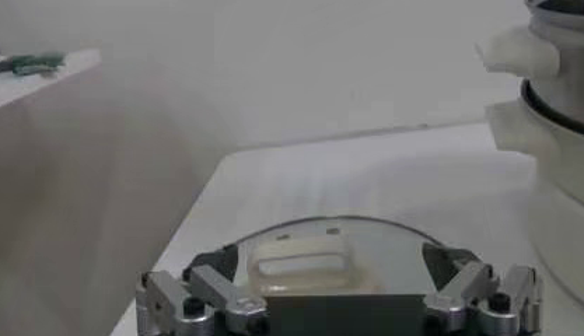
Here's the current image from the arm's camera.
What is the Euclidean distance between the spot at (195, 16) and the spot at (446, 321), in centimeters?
About 61.9 centimeters, straight-line.
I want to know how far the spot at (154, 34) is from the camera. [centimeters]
69.6 centimeters, roughly.
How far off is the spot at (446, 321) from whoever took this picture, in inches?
Somewhere near 6.3 inches.
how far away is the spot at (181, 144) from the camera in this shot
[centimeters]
Maybe 76.8 centimeters.
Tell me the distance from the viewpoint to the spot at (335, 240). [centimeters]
36.5 centimeters.
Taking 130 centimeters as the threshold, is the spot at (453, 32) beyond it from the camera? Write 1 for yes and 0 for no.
0
